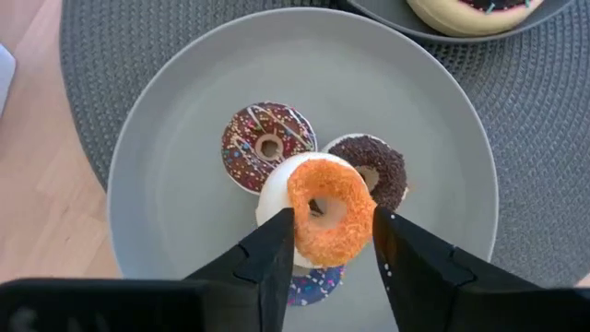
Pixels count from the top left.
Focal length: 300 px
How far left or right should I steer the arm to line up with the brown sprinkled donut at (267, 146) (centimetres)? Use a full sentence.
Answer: The lateral move that lines the hand up with the brown sprinkled donut at (267, 146) is 2.5 centimetres left.
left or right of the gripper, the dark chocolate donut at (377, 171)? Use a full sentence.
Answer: Measured against the claw, the dark chocolate donut at (377, 171) lies right.
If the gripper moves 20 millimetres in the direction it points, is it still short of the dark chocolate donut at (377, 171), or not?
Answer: Yes.
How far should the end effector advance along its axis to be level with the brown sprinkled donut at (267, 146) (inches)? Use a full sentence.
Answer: Looking down the gripper's axis, the fingertips are behind the brown sprinkled donut at (267, 146) by 1.9 inches.
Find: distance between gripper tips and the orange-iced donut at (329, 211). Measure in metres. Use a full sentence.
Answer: From the end effector fingertips to the orange-iced donut at (329, 211) it is 0.007 metres.
